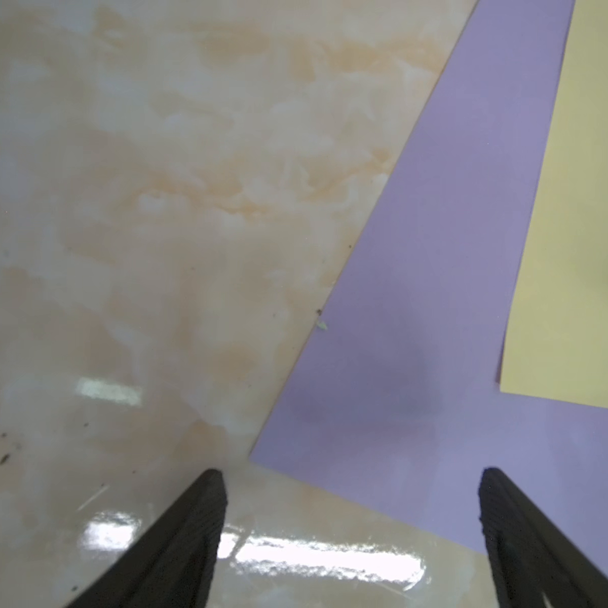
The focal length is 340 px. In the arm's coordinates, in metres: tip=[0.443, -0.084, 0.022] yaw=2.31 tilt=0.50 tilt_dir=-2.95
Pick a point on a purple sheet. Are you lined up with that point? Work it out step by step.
Purple sheet: pixel (390, 423)
Going straight down, the gripper lands at: (344, 467)
Gap right in the image ≈ 0.014 m
Gap up in the image ≈ 0.011 m
Image right, in the arm's axes = (cos(yaw), sin(yaw)) = (cos(2.31), sin(2.31)) = (-0.674, 0.739)
Image up, in the arm's axes = (-sin(yaw), cos(yaw)) = (-0.739, -0.674)
Move = gap right · image right + gap up · image up = 0.014 · (-0.674, 0.739) + 0.011 · (-0.739, -0.674) = (-0.018, 0.003) m
New position = tip + move = (0.443, -0.084) + (-0.018, 0.003) = (0.425, -0.081) m
Length of the move = √((-0.018)² + 0.003²) = 0.018 m
Lined up (within 0.02 m)? 0.018 < 0.02, so yes
